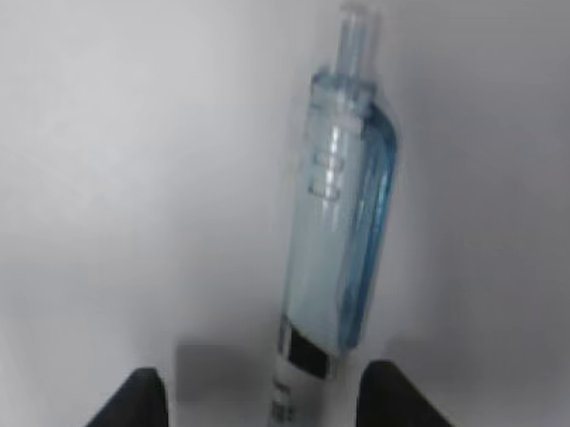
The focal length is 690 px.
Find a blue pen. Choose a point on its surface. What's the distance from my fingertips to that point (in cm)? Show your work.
Where the fingertips would meet: pixel (264, 419), depth ~ 12.1 cm
Blue pen: pixel (348, 143), depth ~ 10.8 cm
Ahead = object depth - fingertip depth = 10.8 - 12.1 = -1.3 cm
Right of the fingertips ~ 1.3 cm
Down from the fingertips ~ -4.6 cm
Distance = sqrt(ahead**2 + right**2 + down**2) = sqrt((-1.3)**2 + 1.3**2 + (-4.6)**2) = 5.0 cm
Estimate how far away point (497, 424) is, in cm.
13.3
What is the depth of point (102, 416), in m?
0.099
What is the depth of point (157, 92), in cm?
11.3
